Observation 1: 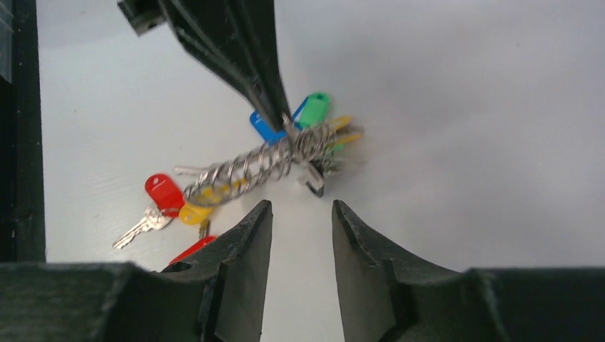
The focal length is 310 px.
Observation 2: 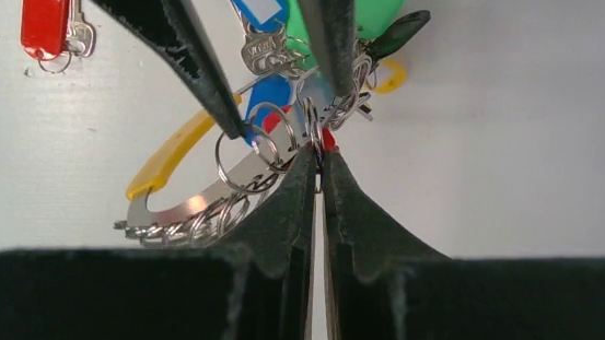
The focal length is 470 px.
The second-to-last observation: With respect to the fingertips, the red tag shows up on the left side of the frame.
